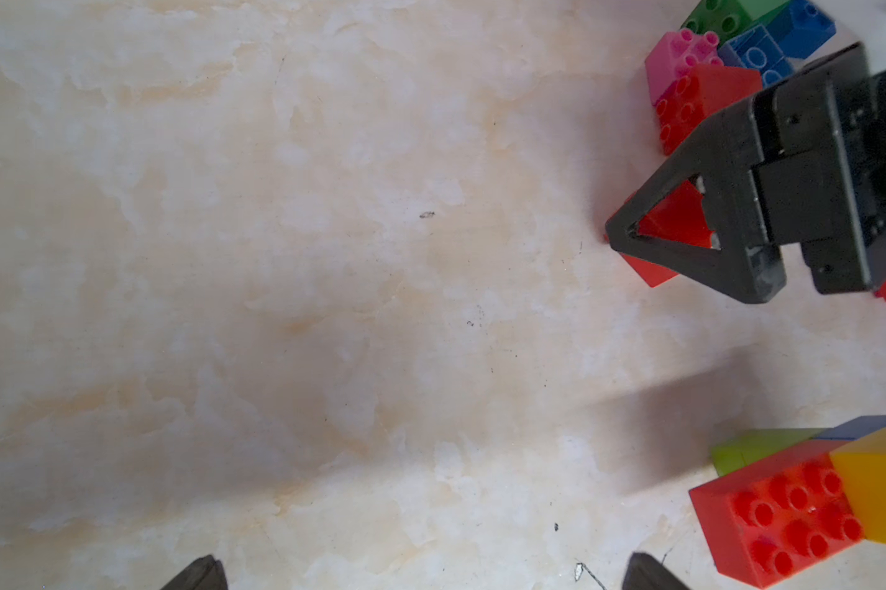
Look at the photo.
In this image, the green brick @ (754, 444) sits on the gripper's right.
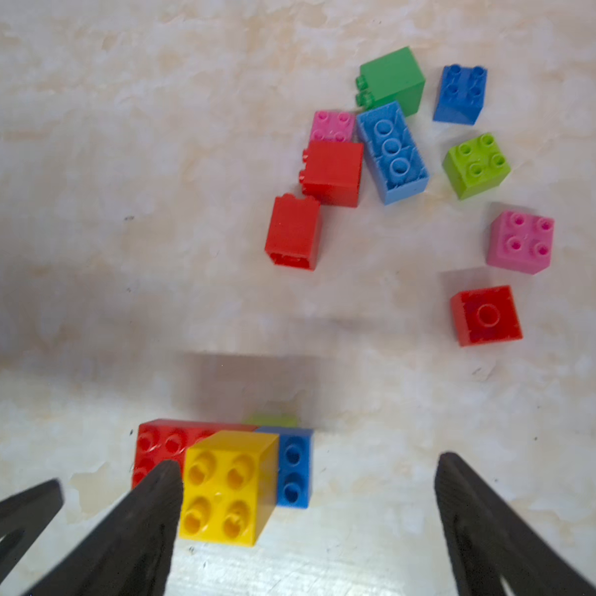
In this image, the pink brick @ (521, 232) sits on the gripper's right.
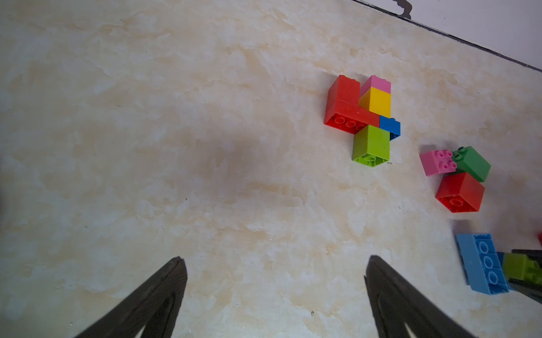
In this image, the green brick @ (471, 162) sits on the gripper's right.
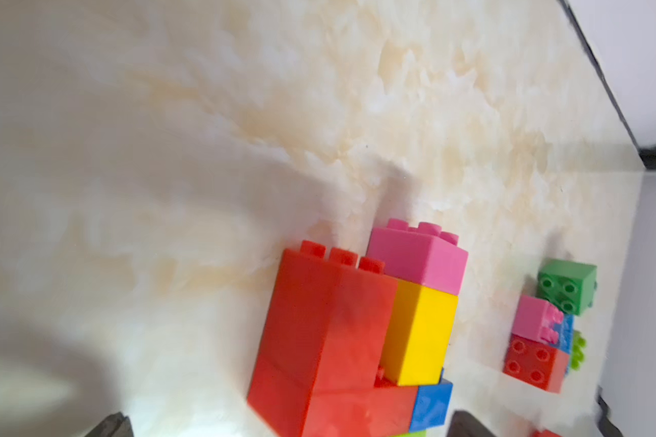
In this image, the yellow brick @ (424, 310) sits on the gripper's right.
